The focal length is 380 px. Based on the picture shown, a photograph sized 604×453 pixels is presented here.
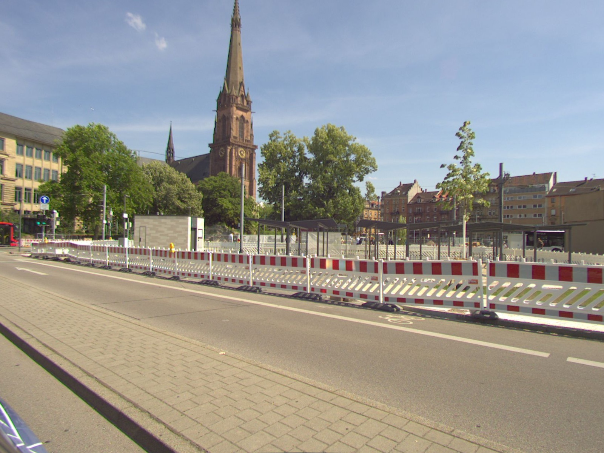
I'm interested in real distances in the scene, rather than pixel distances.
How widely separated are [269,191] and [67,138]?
3764 cm

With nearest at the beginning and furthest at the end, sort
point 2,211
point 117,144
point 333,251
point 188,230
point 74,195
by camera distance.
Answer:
point 188,230, point 333,251, point 2,211, point 74,195, point 117,144

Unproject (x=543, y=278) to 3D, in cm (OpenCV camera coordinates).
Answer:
(428, 90, 666)

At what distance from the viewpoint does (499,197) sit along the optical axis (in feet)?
89.2

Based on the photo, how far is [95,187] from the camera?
68.2 meters

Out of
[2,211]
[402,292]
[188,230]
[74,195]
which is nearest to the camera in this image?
[402,292]

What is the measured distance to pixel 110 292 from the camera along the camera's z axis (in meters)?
10.1

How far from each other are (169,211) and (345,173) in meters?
35.3

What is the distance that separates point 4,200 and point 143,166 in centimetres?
2430

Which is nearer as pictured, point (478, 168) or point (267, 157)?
point (478, 168)

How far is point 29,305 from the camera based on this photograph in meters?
7.21

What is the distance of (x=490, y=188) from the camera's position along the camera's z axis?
13101mm

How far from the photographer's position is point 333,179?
200 ft

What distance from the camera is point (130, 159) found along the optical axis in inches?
2740

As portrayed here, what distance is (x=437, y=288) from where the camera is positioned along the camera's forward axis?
43.7ft

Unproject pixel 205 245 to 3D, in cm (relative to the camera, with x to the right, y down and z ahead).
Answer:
(-752, 142, 2948)

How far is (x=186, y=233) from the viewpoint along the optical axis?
24198 mm

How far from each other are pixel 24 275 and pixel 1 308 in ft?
29.3

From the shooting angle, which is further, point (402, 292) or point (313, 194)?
point (313, 194)

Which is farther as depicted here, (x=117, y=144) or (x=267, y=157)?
(x=117, y=144)

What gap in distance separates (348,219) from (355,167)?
8768 millimetres

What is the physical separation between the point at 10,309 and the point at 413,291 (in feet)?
31.7

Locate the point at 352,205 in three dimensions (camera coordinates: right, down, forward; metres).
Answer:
(8.58, -3.47, 63.17)
